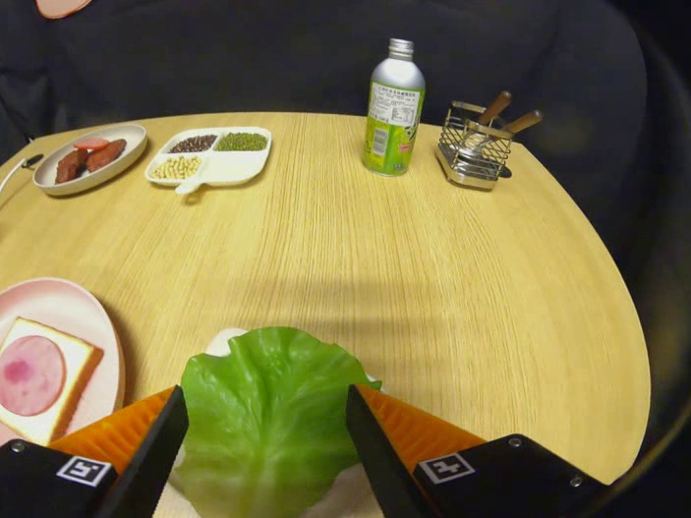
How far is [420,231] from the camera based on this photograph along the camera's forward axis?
318mm

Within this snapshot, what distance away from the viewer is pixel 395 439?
0.316 feet

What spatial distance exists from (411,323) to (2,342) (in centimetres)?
33.4

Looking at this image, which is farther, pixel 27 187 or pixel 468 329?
pixel 27 187

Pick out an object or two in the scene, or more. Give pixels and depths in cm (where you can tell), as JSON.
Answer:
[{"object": "bottle", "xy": [392, 107], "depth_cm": 30.2}, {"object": "small white tray", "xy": [224, 340]}, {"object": "wire caddy", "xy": [476, 146]}, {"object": "bread slice", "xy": [62, 397], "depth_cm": 13.1}, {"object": "lettuce leaf", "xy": [264, 428], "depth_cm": 13.4}]

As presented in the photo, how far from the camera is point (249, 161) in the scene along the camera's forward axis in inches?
14.09

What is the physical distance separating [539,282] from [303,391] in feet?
0.868

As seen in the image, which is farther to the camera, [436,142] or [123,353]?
[436,142]

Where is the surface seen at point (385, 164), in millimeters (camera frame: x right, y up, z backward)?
(52, 126, -367)

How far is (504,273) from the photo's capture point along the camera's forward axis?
29.1 cm

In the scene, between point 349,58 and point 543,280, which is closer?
point 543,280

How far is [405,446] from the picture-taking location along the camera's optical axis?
0.299ft

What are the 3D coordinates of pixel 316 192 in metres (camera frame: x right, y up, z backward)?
(-0.030, 0.084, -0.345)

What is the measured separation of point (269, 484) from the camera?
11.5 cm

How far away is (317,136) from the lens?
1.453 feet

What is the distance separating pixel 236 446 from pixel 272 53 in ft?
2.259

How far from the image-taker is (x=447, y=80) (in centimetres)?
53.3

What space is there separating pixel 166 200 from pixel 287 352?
0.264 meters
